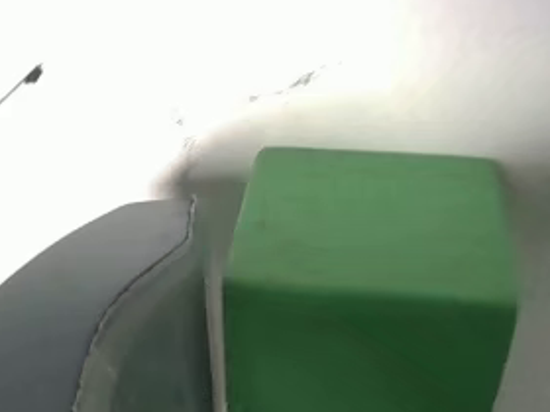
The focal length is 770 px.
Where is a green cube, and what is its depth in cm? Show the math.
Position in the image: (370, 277)
Endpoints: (224, 299), (513, 328)
Size in the image = sqrt((513 - 224)^2 + (328 - 299)^2) = 290 px
True size ≈ 3.9 cm
Distance from the camera = focal length * true size / size in the image = 770 * 3.9 / 290 = 10.4 cm
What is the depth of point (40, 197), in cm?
15.6
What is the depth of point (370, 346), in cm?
10.6
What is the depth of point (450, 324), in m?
0.10
